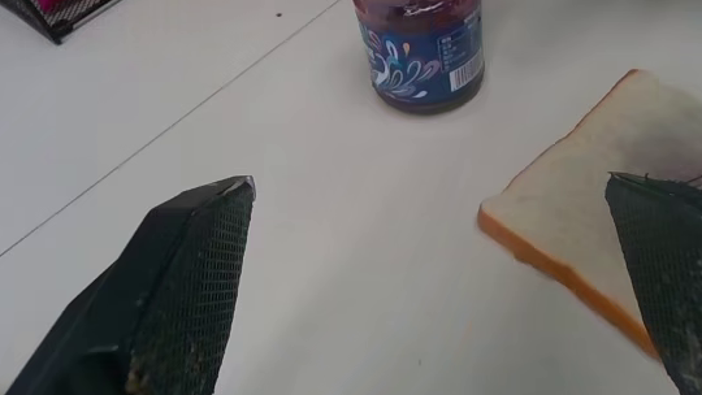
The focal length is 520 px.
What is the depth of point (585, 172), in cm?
22.1
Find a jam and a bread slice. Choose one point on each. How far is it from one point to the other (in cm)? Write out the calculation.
Jam: at (419, 13), depth ≈ 21.7 cm
Bread slice: at (653, 130), depth ≈ 23.2 cm
Gap across the image ≈ 11.8 cm
Depth gap = 23.2 − 21.7 = 1.5 cm
Total distance = √(gap across the image² + depth gap²) = √(11.8² + 1.5²) = 11.9 cm
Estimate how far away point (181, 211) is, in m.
0.077
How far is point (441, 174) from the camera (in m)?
0.239
